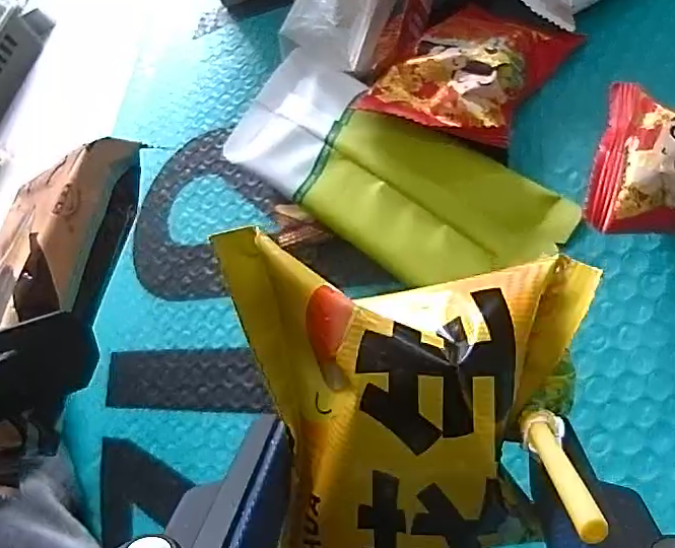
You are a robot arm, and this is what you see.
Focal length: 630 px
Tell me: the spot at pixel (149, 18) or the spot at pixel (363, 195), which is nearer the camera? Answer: the spot at pixel (363, 195)
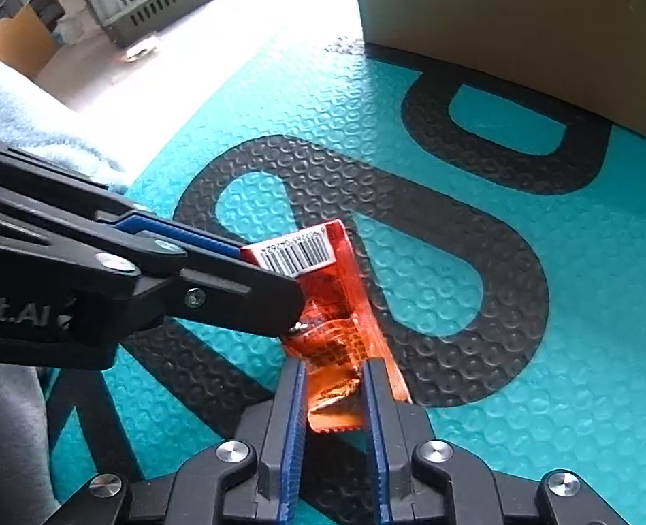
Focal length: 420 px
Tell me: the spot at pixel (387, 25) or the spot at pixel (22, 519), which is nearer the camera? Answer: the spot at pixel (22, 519)
